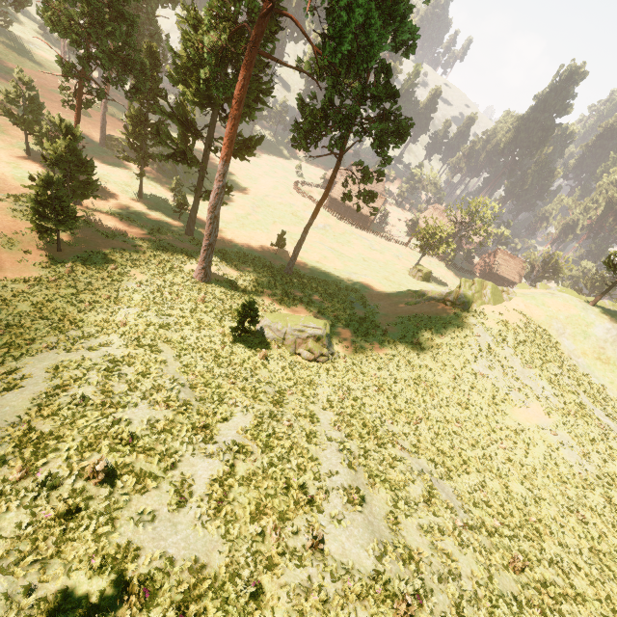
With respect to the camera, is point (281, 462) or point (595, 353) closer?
point (281, 462)

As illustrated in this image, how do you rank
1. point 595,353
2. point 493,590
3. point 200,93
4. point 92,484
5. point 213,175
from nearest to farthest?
1. point 92,484
2. point 493,590
3. point 200,93
4. point 595,353
5. point 213,175

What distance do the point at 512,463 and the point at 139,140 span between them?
46028 mm

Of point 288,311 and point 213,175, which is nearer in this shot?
point 288,311

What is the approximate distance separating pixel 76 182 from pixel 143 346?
1862 cm

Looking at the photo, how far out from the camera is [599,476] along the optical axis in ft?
60.4

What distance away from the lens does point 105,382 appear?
13359 millimetres

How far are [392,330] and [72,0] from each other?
35.5 meters

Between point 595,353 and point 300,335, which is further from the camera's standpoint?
point 595,353

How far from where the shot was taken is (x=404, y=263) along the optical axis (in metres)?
61.7

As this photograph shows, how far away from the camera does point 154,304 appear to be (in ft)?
71.6

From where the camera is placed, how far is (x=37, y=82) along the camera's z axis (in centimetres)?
5431

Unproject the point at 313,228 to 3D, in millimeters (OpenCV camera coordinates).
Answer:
(1020, -15485, 59344)

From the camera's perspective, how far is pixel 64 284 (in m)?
21.0

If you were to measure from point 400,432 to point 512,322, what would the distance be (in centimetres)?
1888

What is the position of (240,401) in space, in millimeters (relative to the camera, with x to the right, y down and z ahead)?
(-3406, 4662, 15461)

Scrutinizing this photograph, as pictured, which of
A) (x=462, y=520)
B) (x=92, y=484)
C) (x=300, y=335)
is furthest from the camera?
(x=300, y=335)

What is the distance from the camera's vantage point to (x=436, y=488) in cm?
1465

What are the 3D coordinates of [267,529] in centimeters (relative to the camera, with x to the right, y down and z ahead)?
(-126, 682, 951)

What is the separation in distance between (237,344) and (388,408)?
10.9 meters

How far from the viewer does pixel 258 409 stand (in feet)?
49.0

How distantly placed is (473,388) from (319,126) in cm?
2418

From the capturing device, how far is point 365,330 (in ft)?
94.9
